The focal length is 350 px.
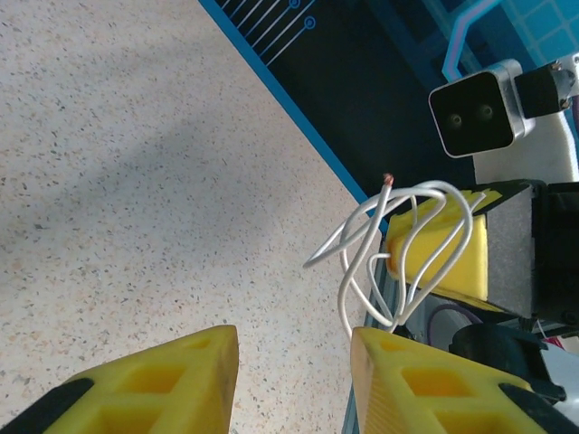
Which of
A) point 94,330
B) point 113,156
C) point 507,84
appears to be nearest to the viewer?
point 507,84

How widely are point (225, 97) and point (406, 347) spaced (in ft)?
1.339

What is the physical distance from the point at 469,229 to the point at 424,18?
17.83 inches

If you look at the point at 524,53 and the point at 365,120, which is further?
the point at 365,120

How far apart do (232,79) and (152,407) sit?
1.515ft

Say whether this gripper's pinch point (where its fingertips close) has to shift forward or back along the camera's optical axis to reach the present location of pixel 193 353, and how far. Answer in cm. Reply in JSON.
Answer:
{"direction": "back", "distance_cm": 1.9}

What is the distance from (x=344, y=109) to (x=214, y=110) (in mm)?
253

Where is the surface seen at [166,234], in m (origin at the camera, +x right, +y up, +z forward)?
(-0.097, -0.014, 0.278)

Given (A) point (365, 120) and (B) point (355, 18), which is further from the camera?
(A) point (365, 120)

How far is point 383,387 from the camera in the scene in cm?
6.4

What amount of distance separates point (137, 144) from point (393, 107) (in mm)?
401

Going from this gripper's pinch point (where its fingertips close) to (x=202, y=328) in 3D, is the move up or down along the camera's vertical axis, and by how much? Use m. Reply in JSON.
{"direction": "down", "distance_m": 0.050}

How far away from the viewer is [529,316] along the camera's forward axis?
0.510 feet

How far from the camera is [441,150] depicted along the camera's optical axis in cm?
55.9

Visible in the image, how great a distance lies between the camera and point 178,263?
0.273m

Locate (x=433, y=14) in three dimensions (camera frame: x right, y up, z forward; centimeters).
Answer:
(19.6, 27.5, 47.3)

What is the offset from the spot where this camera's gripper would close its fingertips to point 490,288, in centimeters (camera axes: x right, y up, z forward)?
(8.1, 0.5, 5.0)

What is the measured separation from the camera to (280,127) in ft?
1.630

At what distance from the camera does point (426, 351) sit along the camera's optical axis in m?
0.075

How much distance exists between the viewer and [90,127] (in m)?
0.271

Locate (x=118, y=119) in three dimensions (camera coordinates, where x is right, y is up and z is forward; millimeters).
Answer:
(-144, 81, 294)

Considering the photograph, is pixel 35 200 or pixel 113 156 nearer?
pixel 35 200

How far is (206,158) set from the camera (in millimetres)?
353

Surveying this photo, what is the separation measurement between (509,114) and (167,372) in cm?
19.0

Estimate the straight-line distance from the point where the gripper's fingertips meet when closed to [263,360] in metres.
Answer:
0.215

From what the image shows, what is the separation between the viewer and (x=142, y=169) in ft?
0.949

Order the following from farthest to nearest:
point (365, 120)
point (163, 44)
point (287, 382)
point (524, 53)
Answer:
point (365, 120) → point (524, 53) → point (163, 44) → point (287, 382)
